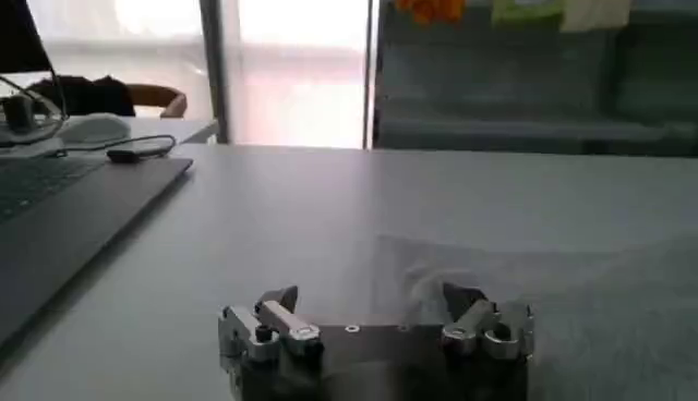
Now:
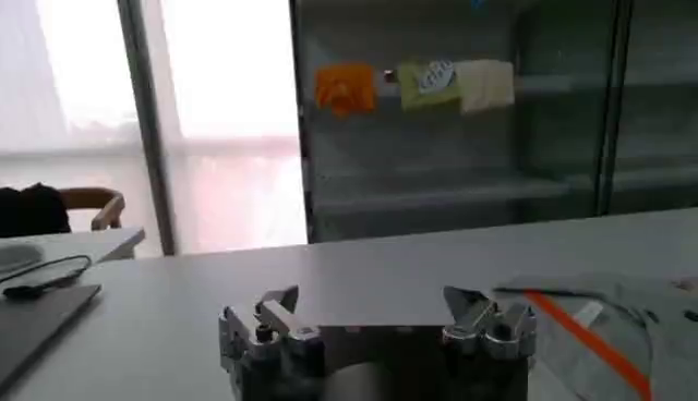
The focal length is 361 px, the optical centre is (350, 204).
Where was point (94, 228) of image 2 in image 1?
[163, 117]
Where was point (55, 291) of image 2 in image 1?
[151, 160]
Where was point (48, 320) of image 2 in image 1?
[152, 182]
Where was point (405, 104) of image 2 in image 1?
[496, 14]
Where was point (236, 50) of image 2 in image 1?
out of view
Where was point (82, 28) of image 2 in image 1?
out of view
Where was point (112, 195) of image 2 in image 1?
[176, 94]
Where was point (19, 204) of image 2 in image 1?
[91, 92]
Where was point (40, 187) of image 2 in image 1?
[110, 80]
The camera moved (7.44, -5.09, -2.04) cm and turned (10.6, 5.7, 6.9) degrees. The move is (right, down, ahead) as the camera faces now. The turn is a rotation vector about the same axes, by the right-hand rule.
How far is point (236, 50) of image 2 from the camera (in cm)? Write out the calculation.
Match in image 1: out of view, so can't triangulate
Depth by eye ≈ 156.6 cm
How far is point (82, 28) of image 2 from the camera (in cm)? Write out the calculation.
Match in image 1: out of view, so can't triangulate
Depth by eye ≈ 152.2 cm
